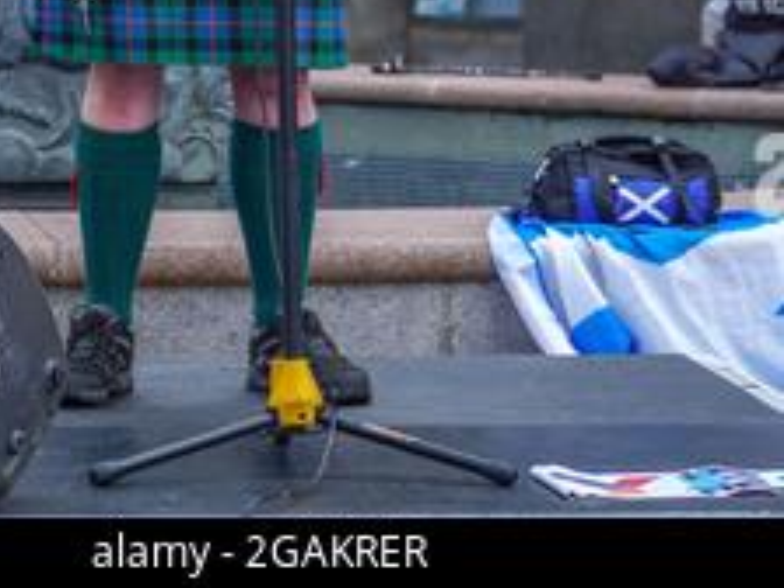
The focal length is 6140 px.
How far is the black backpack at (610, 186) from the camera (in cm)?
1188.6
